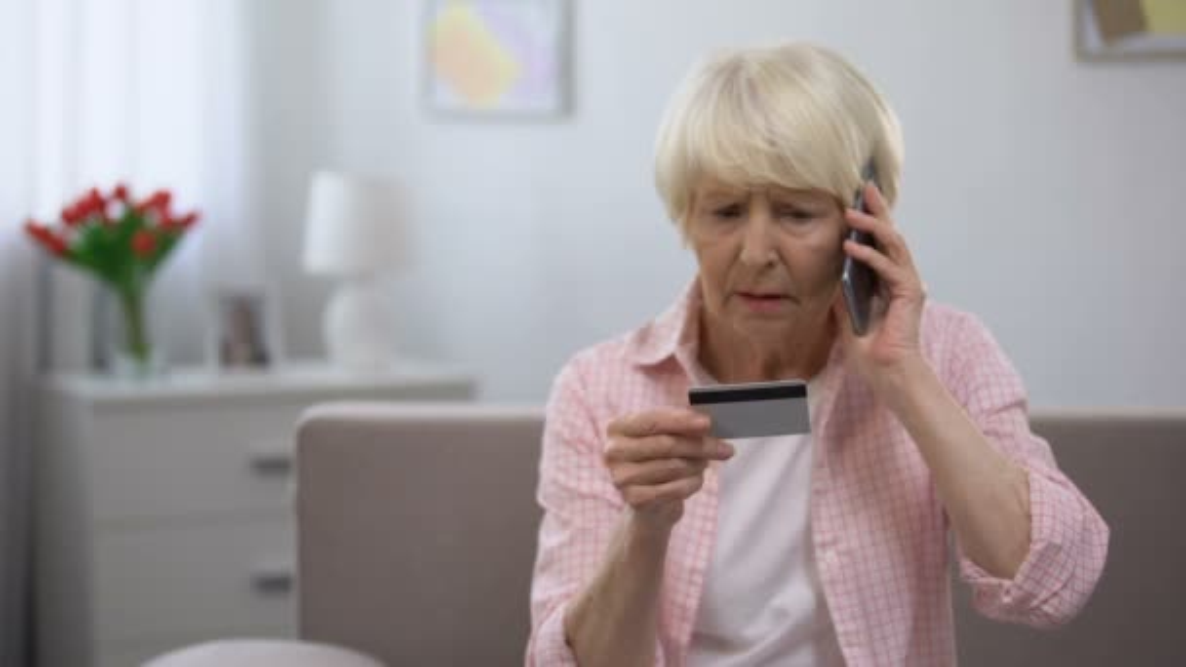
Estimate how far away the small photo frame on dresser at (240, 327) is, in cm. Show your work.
Edge pixels: (244, 285), (244, 369)
Real span ≈ 17.5 cm
Span in the image = 369 - 285 = 84 px
Focal length ≈ 1470 px
Distance from the camera = focal length · real span / span in the image = 1470 · 17.5 / 84 = 306.2 cm
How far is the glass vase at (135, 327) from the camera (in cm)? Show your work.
Edge pixels: (138, 287), (137, 379)
Real span ≈ 18.2 cm
Span in the image = √((138 - 137)² + (379 - 287)²) = 92 px
Distance from the camera = focal length · real span / span in the image = 1470 · 18.2 / 92 = 290.8 cm
